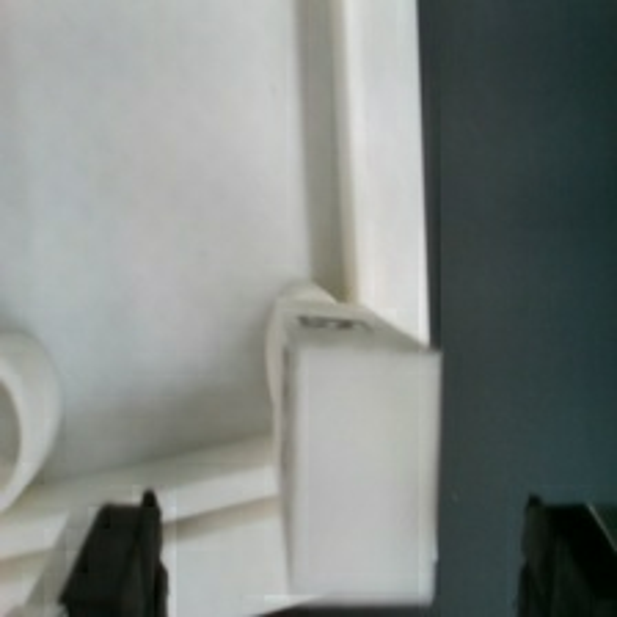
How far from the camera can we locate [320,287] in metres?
0.186

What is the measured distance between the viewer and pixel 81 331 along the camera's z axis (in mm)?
174

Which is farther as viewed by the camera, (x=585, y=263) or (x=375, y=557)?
(x=585, y=263)

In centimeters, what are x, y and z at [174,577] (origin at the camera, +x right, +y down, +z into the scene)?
(-4.9, 5.5, 15.6)

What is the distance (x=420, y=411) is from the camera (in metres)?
0.091

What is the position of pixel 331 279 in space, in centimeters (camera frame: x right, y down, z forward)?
(0.8, -0.6, 18.7)

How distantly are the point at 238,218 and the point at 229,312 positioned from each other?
22 millimetres

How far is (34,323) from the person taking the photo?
17.1 cm

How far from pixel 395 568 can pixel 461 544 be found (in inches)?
5.04

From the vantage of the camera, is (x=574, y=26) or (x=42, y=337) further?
(x=574, y=26)

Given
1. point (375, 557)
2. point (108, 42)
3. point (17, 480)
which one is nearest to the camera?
point (375, 557)

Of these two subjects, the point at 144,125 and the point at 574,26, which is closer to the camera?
the point at 144,125

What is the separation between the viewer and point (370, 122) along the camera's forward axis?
16.0 cm

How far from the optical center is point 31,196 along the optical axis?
16.9 cm

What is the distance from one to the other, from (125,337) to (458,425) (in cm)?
14.7

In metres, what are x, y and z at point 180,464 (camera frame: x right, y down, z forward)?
(-0.053, 0.036, 0.174)

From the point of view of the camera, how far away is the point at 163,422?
180mm

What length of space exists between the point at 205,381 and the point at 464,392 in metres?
0.116

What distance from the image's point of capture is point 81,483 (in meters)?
0.173

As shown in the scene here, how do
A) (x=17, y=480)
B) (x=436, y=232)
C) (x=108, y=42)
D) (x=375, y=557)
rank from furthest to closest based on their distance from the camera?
(x=436, y=232) > (x=108, y=42) > (x=17, y=480) > (x=375, y=557)

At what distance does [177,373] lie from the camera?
0.180 meters

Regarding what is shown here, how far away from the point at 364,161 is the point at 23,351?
131mm

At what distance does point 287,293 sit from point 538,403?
12.3 cm
